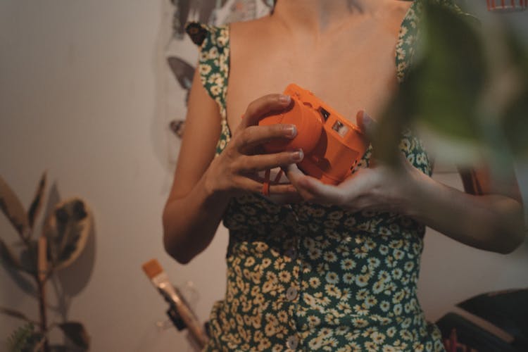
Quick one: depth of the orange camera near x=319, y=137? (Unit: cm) 67.9 centimeters
